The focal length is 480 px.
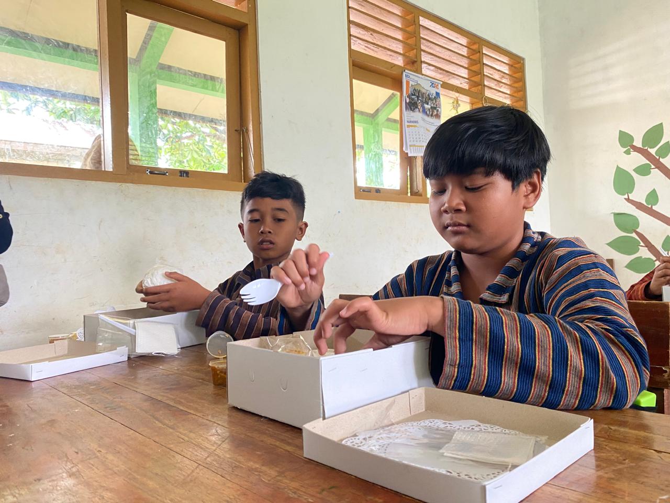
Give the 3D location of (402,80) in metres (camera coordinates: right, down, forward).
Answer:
(0.42, -1.05, 2.96)

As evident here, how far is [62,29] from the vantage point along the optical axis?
1737mm

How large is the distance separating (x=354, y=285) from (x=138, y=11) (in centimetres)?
161

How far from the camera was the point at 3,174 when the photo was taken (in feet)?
5.07

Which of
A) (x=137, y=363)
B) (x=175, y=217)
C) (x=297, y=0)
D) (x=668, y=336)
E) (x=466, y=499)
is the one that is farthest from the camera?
(x=297, y=0)

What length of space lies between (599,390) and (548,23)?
4.26 m

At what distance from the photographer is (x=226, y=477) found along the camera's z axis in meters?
0.42

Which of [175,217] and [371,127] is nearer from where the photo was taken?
[175,217]

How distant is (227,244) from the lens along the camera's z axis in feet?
6.89

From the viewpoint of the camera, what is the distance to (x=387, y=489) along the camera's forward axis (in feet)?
1.27

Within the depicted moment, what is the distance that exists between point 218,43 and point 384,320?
198 centimetres

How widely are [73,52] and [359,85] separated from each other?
5.11 feet

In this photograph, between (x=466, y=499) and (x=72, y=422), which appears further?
(x=72, y=422)

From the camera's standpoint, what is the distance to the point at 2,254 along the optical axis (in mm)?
1534

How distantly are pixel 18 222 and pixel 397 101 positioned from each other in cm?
223

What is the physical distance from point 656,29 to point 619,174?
1313 millimetres

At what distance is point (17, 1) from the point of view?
164cm

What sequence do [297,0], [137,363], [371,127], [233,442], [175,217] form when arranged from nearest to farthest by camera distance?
[233,442], [137,363], [175,217], [297,0], [371,127]

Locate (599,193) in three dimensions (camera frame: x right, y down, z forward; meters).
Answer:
(2.06, -0.45, 3.74)

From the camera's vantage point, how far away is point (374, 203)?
9.00 ft

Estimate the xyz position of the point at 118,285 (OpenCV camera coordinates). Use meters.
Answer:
(-0.81, 0.13, 1.79)

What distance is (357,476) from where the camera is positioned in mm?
414

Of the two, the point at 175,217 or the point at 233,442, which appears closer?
the point at 233,442
